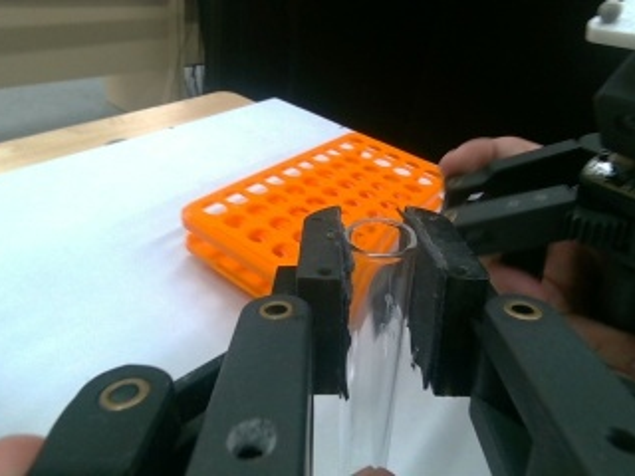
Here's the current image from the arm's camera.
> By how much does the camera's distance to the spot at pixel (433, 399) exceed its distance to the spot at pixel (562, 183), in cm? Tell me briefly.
Around 10.1 centimetres, I think.
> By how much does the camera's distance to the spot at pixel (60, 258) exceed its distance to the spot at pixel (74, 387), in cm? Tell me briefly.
Around 8.0 centimetres, I think.
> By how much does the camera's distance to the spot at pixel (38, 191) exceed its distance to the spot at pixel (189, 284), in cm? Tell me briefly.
Around 6.3 centimetres, I think.
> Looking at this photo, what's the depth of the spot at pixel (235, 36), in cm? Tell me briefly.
Close to 138.4 centimetres.
